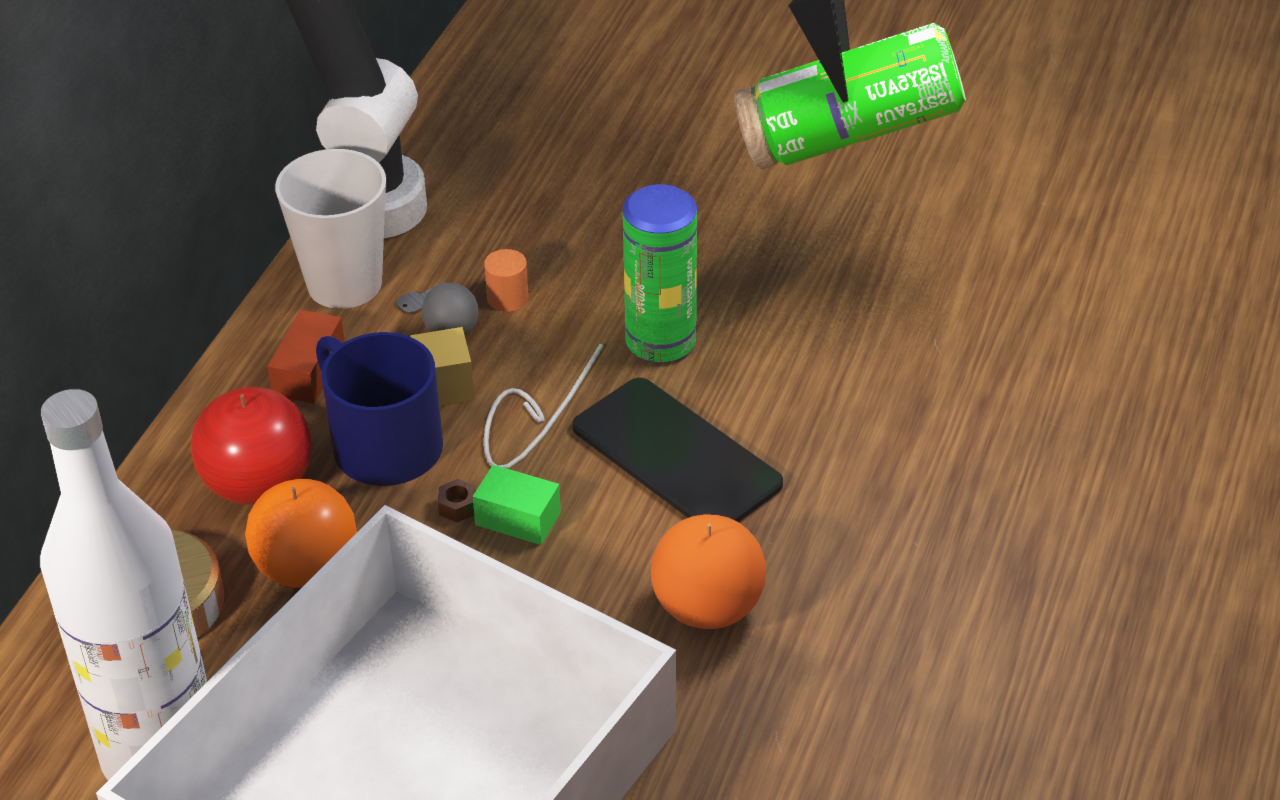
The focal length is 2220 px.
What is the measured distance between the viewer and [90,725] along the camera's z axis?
135.4 cm

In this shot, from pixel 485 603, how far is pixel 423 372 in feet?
0.70

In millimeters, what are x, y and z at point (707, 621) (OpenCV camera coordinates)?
(44, 144, 1441)

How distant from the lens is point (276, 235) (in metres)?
2.47

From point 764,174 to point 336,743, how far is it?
0.65 meters

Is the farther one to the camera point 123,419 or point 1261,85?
point 123,419

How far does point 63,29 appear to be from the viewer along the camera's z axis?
1959mm

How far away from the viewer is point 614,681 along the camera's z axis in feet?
4.62

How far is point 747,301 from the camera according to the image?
1707 millimetres

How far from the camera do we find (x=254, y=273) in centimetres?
244.0

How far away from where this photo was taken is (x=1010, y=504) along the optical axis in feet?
5.09

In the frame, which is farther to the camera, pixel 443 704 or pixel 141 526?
pixel 443 704

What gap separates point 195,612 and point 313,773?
14.3cm

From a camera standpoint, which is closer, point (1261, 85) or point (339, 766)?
point (339, 766)

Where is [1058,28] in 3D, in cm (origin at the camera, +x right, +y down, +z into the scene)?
(37.0, -32.8, 196.1)

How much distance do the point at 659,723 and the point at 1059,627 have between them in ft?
0.93

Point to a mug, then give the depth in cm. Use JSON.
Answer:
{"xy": [382, 431], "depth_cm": 153.3}

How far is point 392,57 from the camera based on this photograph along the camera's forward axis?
8.721ft
